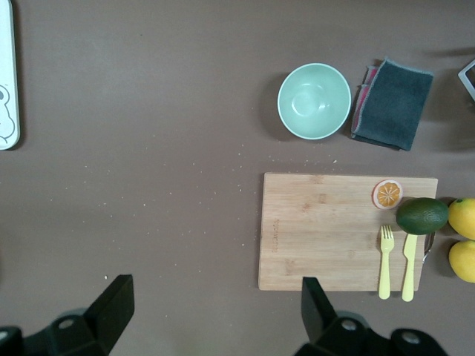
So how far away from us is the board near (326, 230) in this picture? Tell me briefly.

Looks like 0.547 metres.

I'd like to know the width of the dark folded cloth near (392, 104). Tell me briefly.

Close to 0.120 metres.

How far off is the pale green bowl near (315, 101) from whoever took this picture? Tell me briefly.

The pale green bowl near (315, 101) sits about 0.497 metres away.

